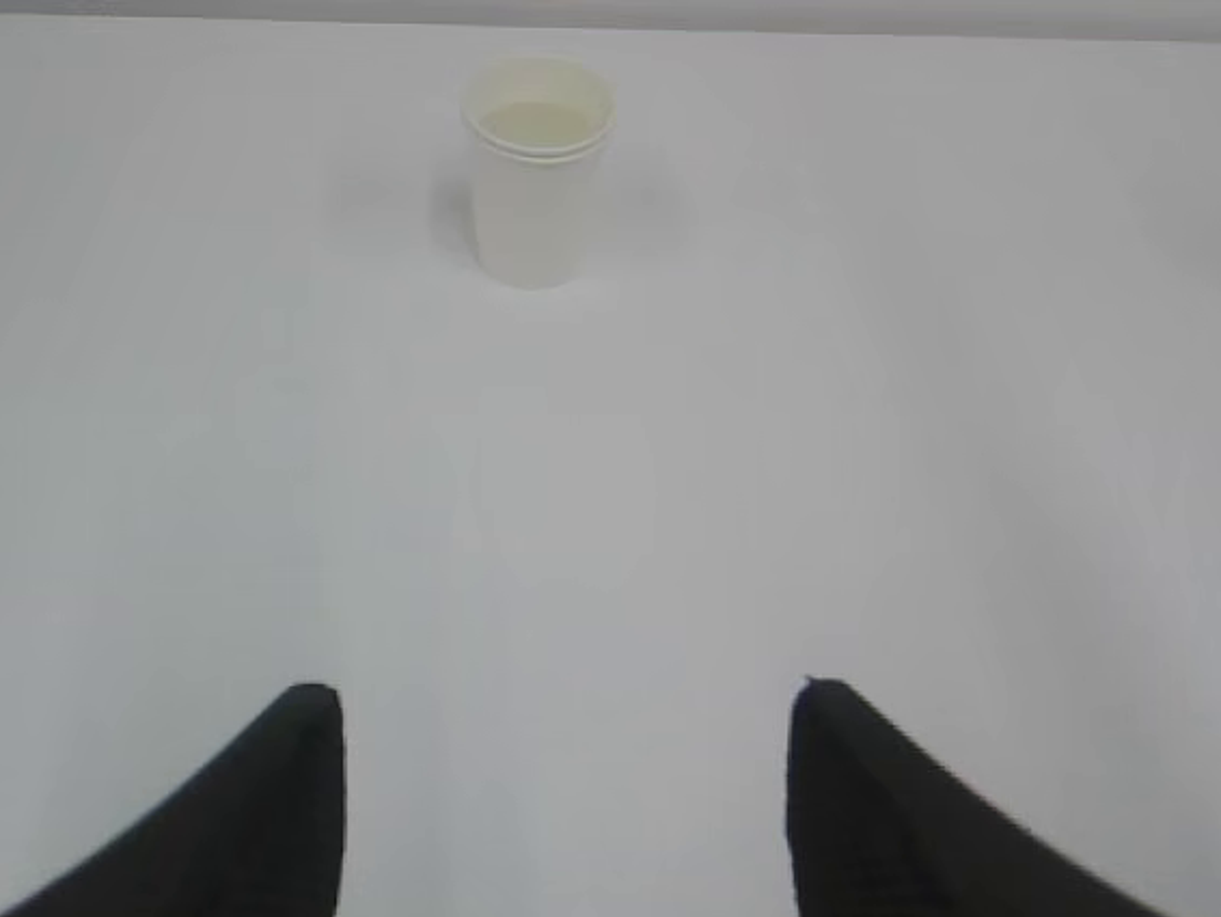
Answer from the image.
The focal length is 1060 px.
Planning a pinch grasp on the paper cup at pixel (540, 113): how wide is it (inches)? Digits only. 2.1
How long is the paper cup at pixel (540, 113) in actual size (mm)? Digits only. 104
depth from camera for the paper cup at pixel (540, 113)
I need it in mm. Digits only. 506
